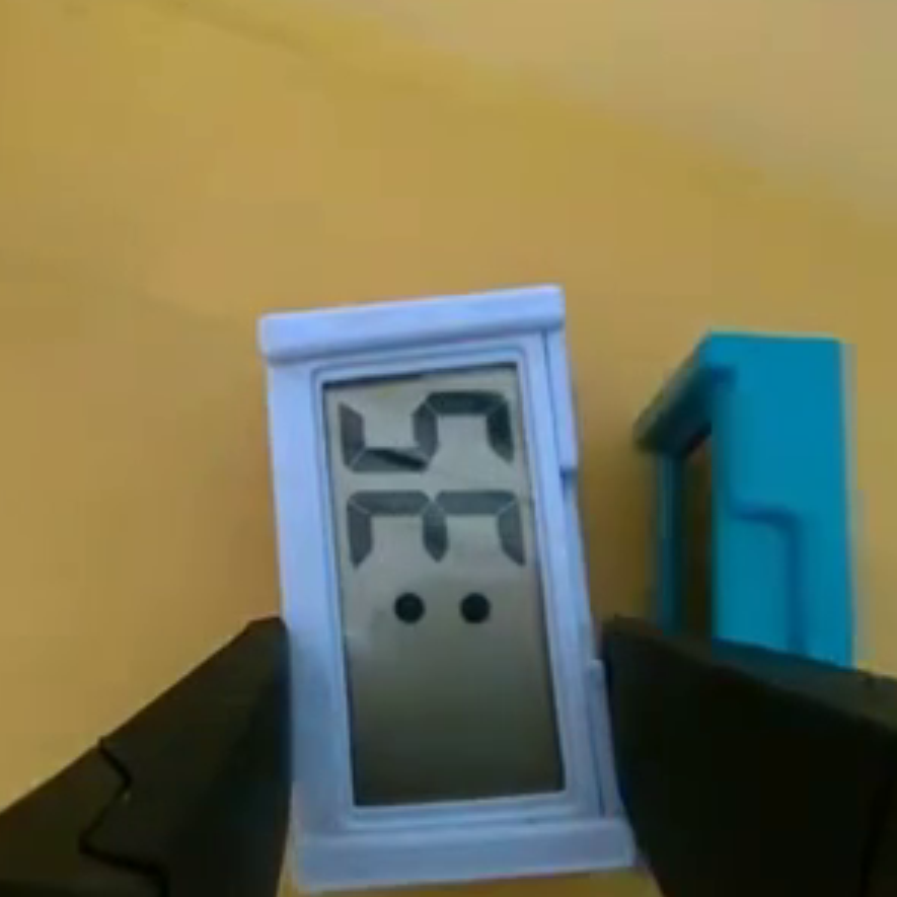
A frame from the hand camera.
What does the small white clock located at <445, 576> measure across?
3.3 cm.

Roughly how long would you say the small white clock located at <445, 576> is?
6.2 cm.

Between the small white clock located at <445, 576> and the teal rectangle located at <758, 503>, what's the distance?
3.3 cm.

